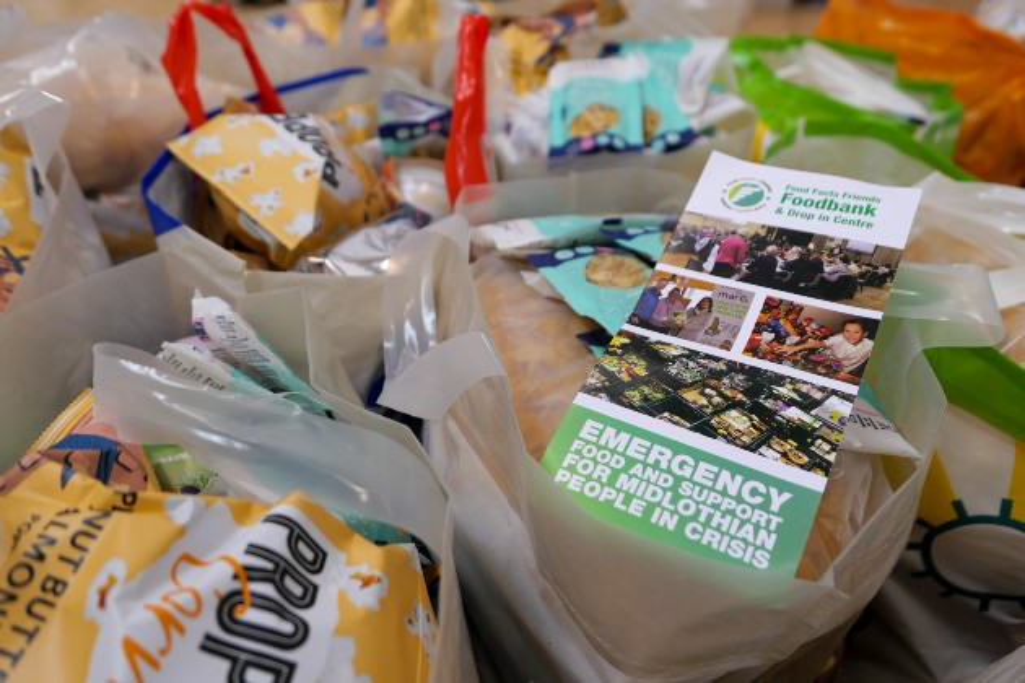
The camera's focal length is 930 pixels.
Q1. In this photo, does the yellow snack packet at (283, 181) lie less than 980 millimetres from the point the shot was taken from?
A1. Yes.

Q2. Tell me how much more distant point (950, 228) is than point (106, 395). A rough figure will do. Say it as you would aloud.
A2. One hundred seventeen millimetres.

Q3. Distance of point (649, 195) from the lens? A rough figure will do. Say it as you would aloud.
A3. Five hundred sixty-one millimetres.

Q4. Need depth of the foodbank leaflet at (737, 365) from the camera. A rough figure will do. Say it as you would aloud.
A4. Three hundred eighty millimetres.

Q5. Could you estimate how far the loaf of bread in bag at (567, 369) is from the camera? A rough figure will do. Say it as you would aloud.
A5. Four hundred eighteen millimetres.

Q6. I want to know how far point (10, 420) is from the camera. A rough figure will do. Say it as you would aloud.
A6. Four hundred twenty millimetres.

